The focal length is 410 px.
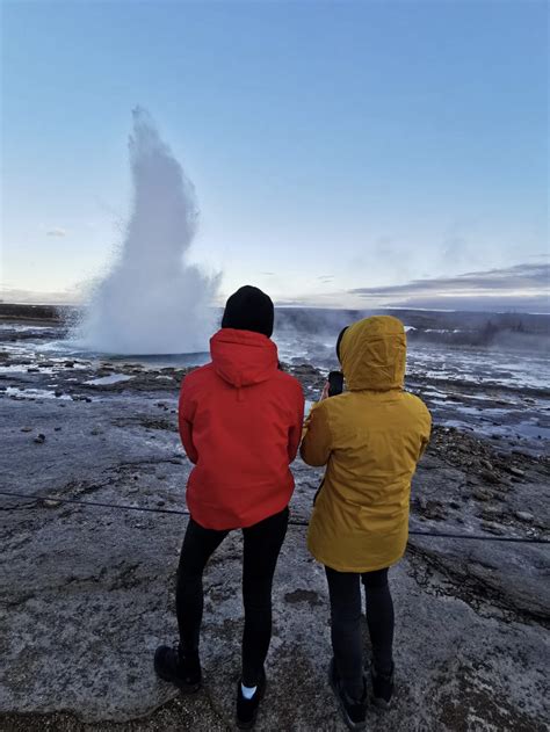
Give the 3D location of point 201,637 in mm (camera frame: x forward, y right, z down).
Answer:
(2721, -489, 1801)

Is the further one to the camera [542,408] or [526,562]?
[542,408]

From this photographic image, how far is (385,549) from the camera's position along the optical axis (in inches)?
83.2

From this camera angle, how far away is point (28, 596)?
3.01 meters

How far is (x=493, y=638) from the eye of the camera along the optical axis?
2.82 m

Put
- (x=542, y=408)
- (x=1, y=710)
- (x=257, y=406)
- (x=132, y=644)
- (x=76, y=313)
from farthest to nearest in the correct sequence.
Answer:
(x=76, y=313) > (x=542, y=408) > (x=132, y=644) > (x=1, y=710) > (x=257, y=406)

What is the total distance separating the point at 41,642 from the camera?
2.61 meters

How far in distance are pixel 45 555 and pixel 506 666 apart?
3560mm

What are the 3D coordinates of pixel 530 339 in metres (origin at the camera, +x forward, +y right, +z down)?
(39.84, 24.85, -2.59)

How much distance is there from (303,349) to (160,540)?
22046 mm

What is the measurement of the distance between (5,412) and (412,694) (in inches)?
337

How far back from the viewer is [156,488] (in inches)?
196

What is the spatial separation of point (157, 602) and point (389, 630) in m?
1.70

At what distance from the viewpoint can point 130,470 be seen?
217 inches

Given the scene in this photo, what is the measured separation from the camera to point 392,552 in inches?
84.4

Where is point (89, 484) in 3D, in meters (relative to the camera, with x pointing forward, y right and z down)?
(4.99, -2.25, 1.44)

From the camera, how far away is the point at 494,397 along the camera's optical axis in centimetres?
1379

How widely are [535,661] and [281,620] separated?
1656mm

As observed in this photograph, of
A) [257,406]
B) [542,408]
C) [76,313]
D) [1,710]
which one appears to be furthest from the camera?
[76,313]

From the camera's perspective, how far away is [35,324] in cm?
4512

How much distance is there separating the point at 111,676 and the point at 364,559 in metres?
1.66

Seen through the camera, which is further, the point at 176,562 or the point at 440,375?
the point at 440,375

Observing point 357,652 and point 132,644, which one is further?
point 132,644
